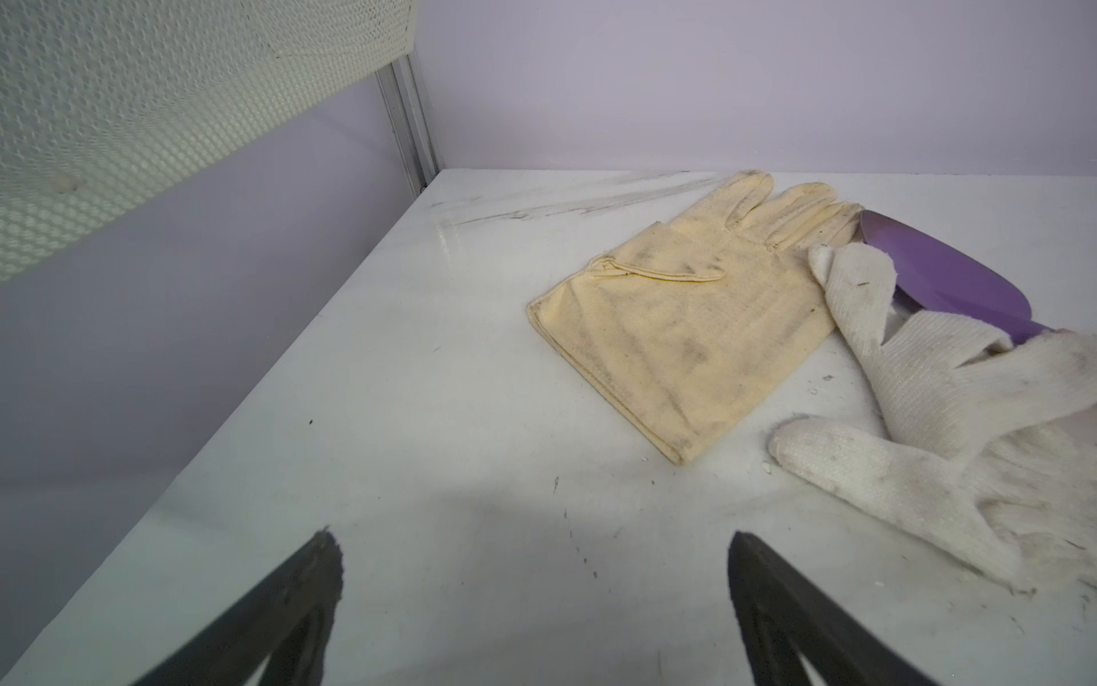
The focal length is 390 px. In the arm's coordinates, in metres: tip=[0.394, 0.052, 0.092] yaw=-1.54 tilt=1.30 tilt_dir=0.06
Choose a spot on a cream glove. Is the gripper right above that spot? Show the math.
Cream glove: pixel (683, 320)
Going straight down, the gripper lands at: (558, 640)
Error right in the picture ≈ 0.086 m
Error up in the picture ≈ 0.145 m
Picture right, in the arm's axes = (cos(yaw), sin(yaw)) = (cos(-1.54), sin(-1.54)) = (0.031, -1.000)
Picture up, in the arm's axes = (-sin(yaw), cos(yaw)) = (1.000, 0.031)
Move = error right × picture right + error up × picture up = 0.086 × (0.031, -1.000) + 0.145 × (1.000, 0.031) = (0.148, -0.082) m
New position = tip + move = (0.394, 0.052) + (0.148, -0.082) = (0.542, -0.030) m
Distance to move = √(0.148² + (-0.082)²) = 0.169 m
Lined up (within 0.02 m)? 0.169 ≥ 0.02, so no
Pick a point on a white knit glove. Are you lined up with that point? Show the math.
White knit glove: pixel (926, 427)
Going straight down, the gripper lands at: (558, 640)
Error right in the picture ≈ 0.162 m
Error up in the picture ≈ 0.060 m
Picture right, in the arm's axes = (cos(yaw), sin(yaw)) = (cos(-1.54), sin(-1.54)) = (0.031, -1.000)
Picture up, in the arm's axes = (-sin(yaw), cos(yaw)) = (1.000, 0.031)
Move = error right × picture right + error up × picture up = 0.162 × (0.031, -1.000) + 0.060 × (1.000, 0.031) = (0.065, -0.160) m
New position = tip + move = (0.394, 0.052) + (0.065, -0.160) = (0.459, -0.108) m
Distance to move = √(0.065² + (-0.160)²) = 0.173 m
Lined up (within 0.02 m)? 0.173 ≥ 0.02, so no
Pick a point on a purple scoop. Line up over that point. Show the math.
Purple scoop: pixel (950, 279)
Going straight down, the gripper lands at: (558, 640)
Error right in the picture ≈ 0.243 m
Error up in the picture ≈ 0.153 m
Picture right, in the arm's axes = (cos(yaw), sin(yaw)) = (cos(-1.54), sin(-1.54)) = (0.031, -1.000)
Picture up, in the arm's axes = (-sin(yaw), cos(yaw)) = (1.000, 0.031)
Move = error right × picture right + error up × picture up = 0.243 × (0.031, -1.000) + 0.153 × (1.000, 0.031) = (0.161, -0.238) m
New position = tip + move = (0.394, 0.052) + (0.161, -0.238) = (0.555, -0.186) m
Distance to move = √(0.161² + (-0.238)²) = 0.287 m
Already lined up (within 0.02 m)? 0.287 ≥ 0.02, so no
